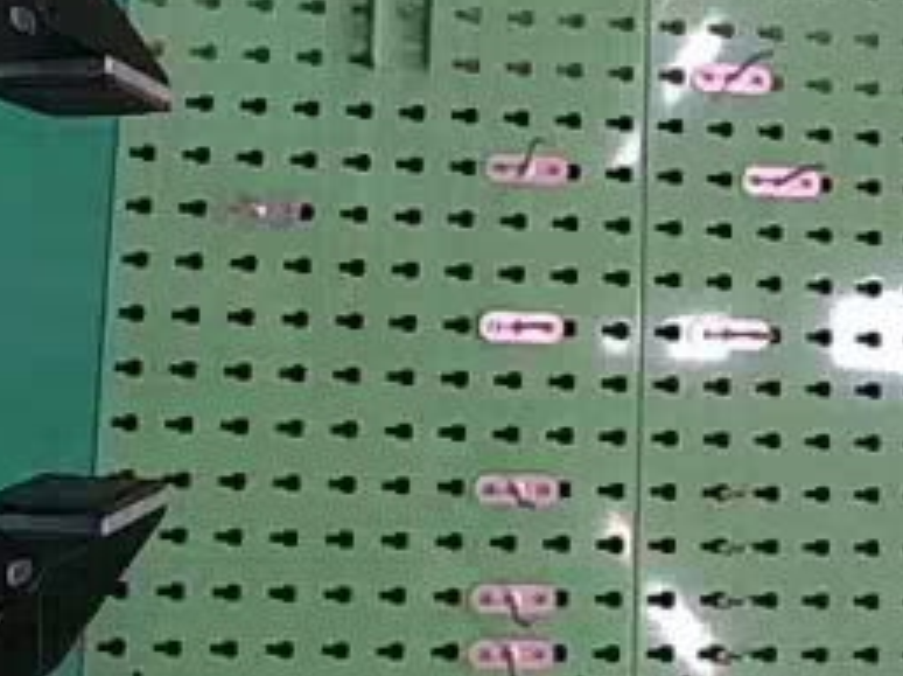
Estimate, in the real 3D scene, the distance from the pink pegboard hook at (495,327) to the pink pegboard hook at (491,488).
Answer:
16.1 cm.
